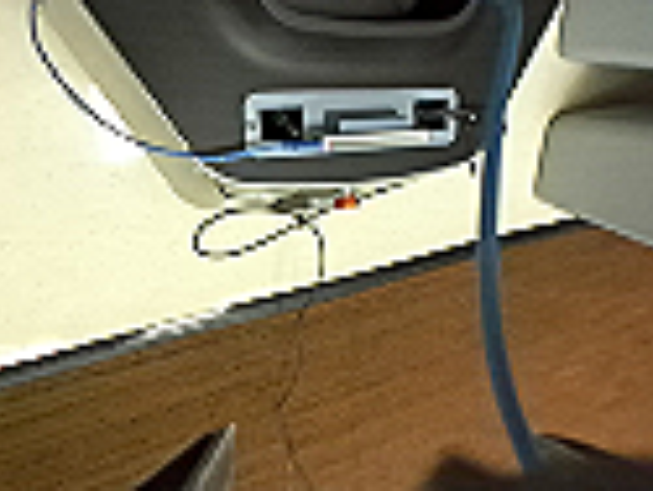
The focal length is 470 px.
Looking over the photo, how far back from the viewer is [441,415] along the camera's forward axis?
123.1 centimetres

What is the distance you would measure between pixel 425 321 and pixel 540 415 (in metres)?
0.633

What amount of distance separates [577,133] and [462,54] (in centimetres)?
60.5

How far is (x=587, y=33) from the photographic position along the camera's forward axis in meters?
0.910

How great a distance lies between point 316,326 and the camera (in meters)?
0.957

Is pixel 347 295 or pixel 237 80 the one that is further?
pixel 347 295

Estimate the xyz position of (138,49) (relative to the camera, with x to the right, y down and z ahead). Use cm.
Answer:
(-14.1, -14.7, 34.7)

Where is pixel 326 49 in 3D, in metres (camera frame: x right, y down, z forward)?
(-0.001, -0.164, 0.397)

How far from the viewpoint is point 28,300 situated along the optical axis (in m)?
0.699

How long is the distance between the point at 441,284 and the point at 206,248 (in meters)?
0.537

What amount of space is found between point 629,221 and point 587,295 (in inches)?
18.60

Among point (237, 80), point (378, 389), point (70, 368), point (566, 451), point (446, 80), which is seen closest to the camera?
point (566, 451)

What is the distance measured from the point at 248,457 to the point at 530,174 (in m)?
0.863

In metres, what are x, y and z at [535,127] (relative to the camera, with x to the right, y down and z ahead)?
(0.441, -0.249, 1.034)

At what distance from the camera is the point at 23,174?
2.103 feet

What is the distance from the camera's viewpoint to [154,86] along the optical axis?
0.358 meters

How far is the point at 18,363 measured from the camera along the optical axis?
72.4 cm

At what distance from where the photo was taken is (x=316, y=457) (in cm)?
108.2

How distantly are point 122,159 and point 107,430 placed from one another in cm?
49.2

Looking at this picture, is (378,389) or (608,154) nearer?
(608,154)

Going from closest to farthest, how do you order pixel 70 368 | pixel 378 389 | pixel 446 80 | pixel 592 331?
pixel 446 80, pixel 70 368, pixel 378 389, pixel 592 331

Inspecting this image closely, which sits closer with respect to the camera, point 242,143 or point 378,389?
point 242,143

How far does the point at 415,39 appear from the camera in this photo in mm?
432
